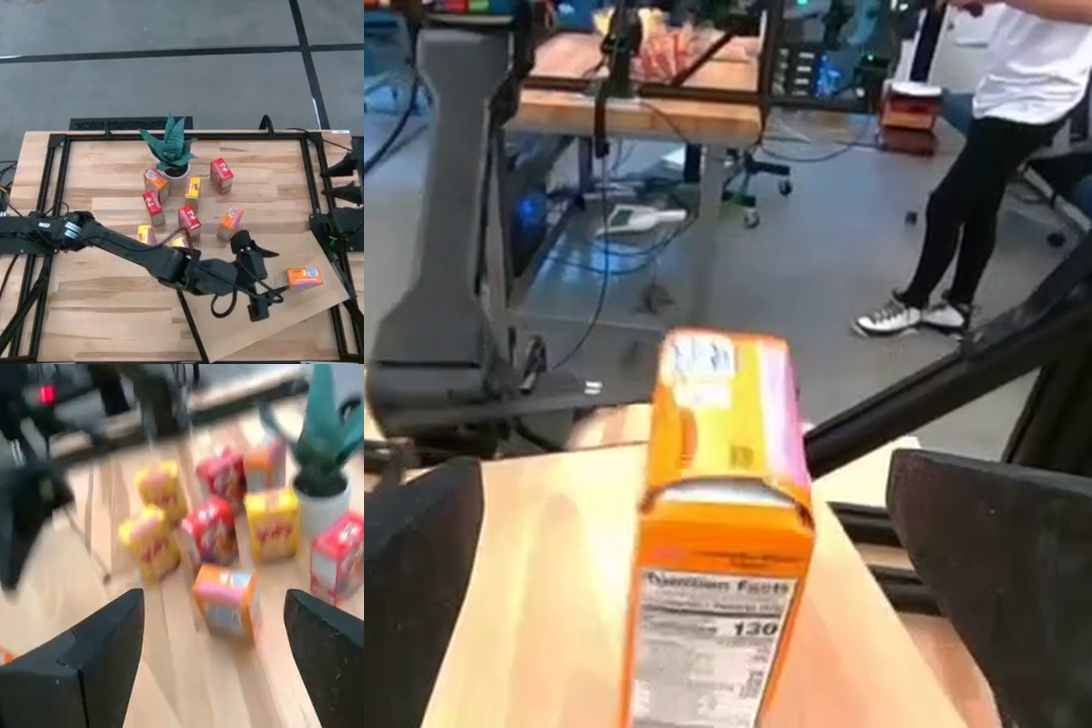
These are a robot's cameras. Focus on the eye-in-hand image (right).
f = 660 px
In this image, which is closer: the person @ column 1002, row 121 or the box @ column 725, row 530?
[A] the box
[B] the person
[A] the box
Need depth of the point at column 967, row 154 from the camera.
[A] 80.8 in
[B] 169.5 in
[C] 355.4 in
[A] 80.8 in
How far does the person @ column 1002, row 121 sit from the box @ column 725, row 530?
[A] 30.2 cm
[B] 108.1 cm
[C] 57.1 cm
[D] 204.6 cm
[D] 204.6 cm
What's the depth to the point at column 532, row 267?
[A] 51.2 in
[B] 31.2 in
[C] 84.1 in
[C] 84.1 in
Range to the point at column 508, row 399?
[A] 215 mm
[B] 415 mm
[B] 415 mm
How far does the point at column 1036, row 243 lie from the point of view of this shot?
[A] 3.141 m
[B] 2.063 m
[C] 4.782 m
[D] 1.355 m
[A] 3.141 m
